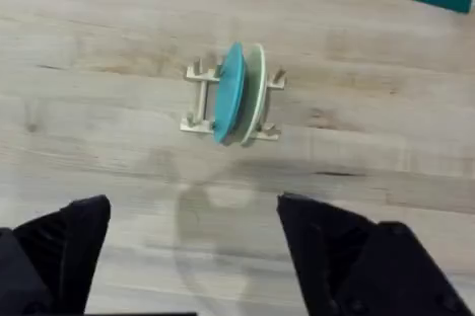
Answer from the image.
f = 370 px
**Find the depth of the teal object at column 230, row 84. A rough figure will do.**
405 mm

